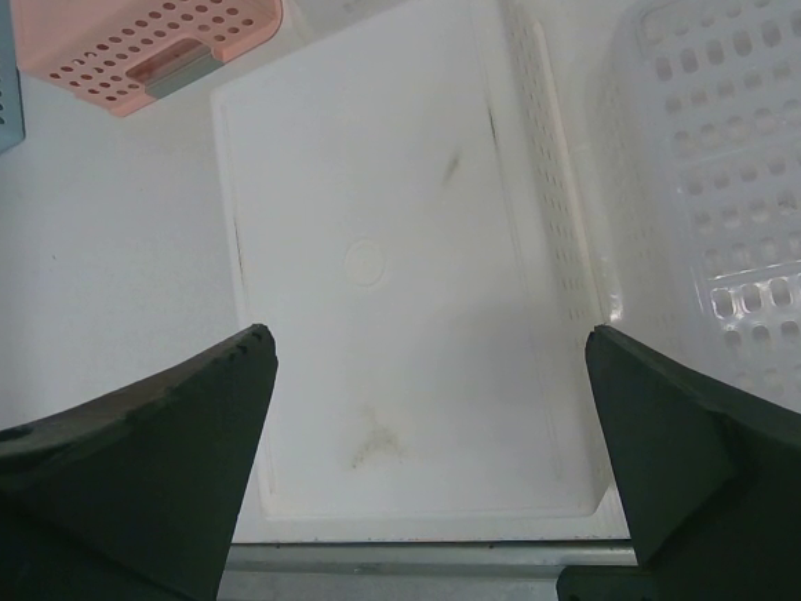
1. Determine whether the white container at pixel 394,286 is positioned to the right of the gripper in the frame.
No
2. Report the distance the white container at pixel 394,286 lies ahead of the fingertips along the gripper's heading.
Approx. 9.0cm.
